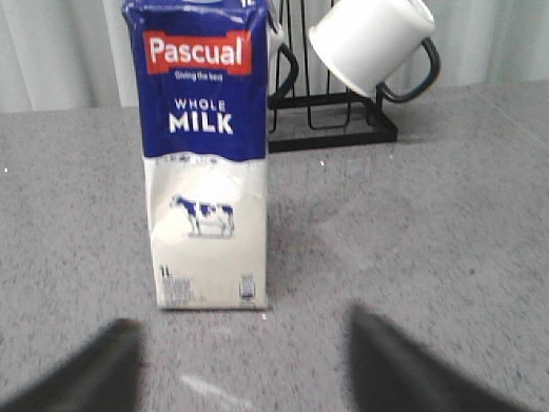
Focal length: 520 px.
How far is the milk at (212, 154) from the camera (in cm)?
28.7
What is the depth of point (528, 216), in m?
0.429
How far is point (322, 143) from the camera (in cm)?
56.0
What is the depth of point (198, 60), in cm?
26.5
